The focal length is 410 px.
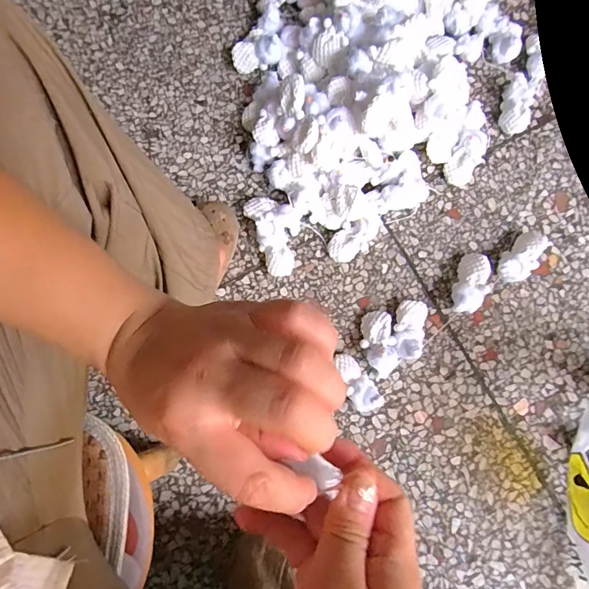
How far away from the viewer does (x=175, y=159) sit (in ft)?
2.155

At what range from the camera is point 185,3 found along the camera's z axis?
728mm

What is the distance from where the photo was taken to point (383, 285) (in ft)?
2.010

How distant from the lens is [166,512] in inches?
21.47

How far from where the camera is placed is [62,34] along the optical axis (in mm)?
708

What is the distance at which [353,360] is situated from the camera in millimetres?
576

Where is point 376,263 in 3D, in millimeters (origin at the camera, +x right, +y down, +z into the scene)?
(125, -47, 620)

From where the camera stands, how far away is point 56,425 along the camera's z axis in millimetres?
312

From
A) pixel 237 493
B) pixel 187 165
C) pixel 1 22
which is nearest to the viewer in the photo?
pixel 237 493

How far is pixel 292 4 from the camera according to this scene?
70.8 cm

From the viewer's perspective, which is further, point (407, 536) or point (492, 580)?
point (492, 580)

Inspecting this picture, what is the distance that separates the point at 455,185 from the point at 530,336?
0.848 ft

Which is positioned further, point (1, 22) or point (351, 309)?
point (351, 309)

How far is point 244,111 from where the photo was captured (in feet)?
2.185

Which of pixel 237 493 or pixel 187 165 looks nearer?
pixel 237 493

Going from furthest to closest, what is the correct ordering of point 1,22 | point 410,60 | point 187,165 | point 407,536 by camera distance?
point 187,165 → point 410,60 → point 1,22 → point 407,536

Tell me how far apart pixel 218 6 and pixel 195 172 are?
12.98 inches

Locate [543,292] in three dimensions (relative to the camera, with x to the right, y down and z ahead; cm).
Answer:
(37.6, -0.3, 61.1)

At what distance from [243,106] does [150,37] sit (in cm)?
21.5

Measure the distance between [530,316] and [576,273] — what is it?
10.3cm

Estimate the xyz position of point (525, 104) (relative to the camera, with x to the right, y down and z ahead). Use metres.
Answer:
(0.372, -0.306, 0.652)

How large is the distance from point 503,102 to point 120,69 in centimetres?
64.4

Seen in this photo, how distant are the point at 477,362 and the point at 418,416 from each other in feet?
0.386
